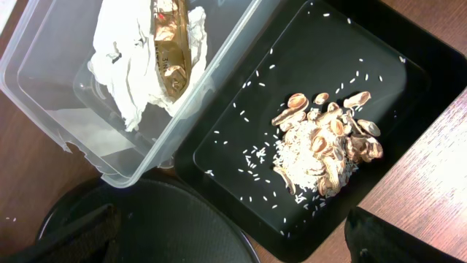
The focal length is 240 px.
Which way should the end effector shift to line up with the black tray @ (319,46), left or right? right
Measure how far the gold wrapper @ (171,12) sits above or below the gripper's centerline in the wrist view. up by 8 cm
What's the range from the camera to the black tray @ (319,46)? around 27 cm
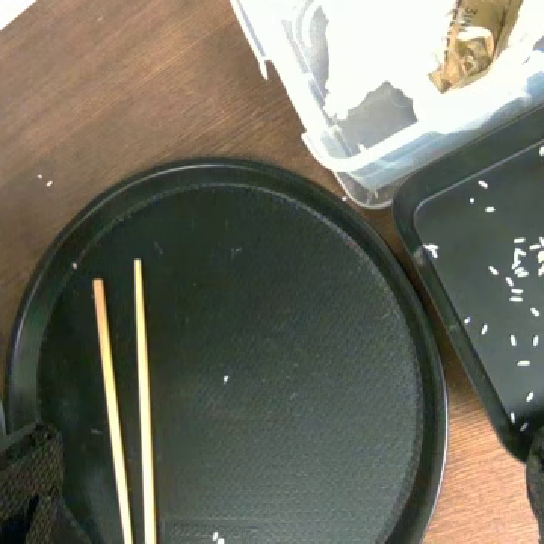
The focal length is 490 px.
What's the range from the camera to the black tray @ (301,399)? around 35 cm
